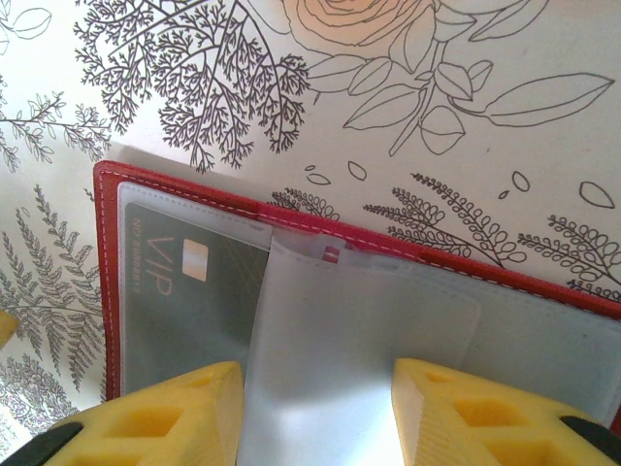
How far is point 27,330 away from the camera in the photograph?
0.175 metres

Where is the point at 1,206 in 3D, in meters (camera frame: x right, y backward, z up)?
(-0.131, -0.157, 0.011)

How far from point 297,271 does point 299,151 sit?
3.0 centimetres

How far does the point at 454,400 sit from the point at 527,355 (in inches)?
0.90

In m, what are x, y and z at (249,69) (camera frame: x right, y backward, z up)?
(-0.016, -0.095, 0.041)

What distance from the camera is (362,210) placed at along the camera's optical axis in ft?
0.301

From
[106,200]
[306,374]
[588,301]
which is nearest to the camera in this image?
[588,301]

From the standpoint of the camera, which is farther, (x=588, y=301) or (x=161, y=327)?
(x=161, y=327)

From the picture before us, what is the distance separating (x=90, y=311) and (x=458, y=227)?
141 mm

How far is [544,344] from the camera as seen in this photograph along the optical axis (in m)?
0.079

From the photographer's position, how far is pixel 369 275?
8.7 cm

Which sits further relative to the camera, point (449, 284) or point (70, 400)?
point (70, 400)

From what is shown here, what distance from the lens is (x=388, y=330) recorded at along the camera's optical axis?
9.0 centimetres

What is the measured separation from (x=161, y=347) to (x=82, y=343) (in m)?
0.062

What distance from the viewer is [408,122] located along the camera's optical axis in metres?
0.082

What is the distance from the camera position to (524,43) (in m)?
0.070

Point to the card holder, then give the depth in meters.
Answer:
(107, 272), 0.129 meters

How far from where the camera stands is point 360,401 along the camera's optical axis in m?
0.097
